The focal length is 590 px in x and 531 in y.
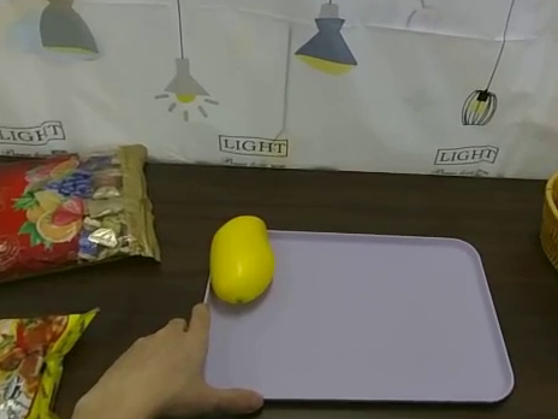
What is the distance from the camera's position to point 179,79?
0.754m

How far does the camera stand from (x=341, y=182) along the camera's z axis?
2.948 ft

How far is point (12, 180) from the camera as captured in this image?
0.767 metres

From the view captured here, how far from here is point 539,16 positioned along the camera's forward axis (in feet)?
1.988

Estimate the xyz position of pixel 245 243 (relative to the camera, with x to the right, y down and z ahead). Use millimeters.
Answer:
(-33, 39, 664)

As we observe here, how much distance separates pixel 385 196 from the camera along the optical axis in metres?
0.874

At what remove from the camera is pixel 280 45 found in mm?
678

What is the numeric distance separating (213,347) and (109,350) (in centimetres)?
10.2

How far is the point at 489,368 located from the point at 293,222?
356 mm

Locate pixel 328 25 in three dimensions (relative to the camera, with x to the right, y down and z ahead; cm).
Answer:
(5.4, -22.8, 63.9)

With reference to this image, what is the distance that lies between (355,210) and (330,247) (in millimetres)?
178

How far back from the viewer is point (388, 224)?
2.780 feet

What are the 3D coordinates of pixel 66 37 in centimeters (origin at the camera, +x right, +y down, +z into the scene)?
(-24.7, -22.6, 71.8)

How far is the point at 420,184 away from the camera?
2.880 ft

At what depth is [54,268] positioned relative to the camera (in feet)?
2.241
